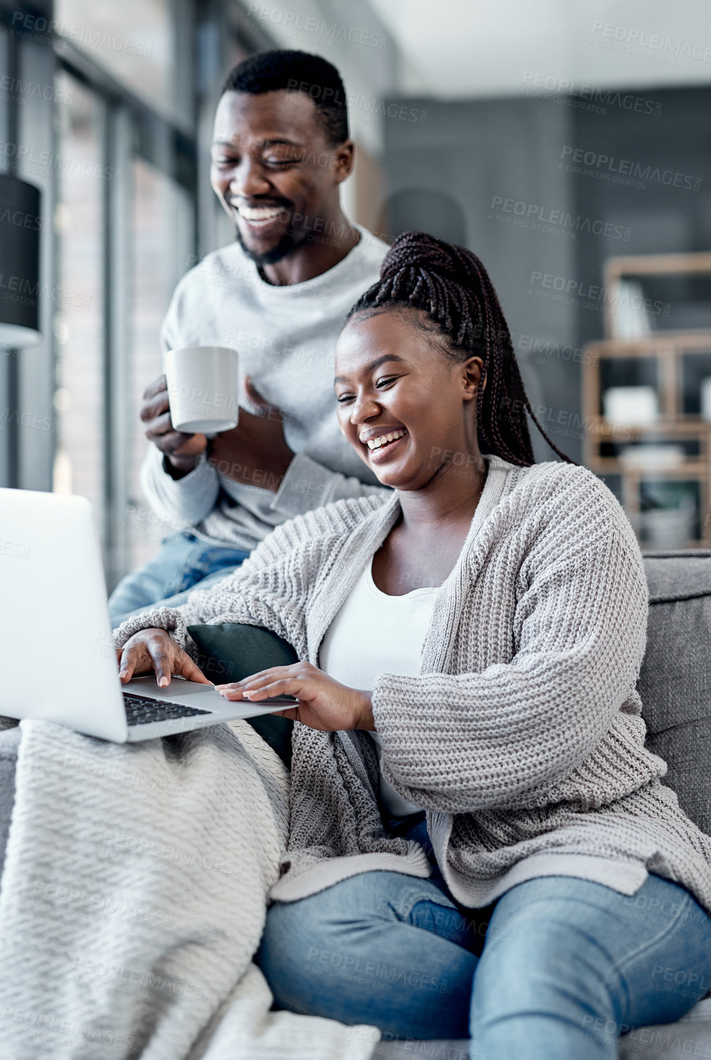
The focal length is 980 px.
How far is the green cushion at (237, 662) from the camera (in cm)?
132.5
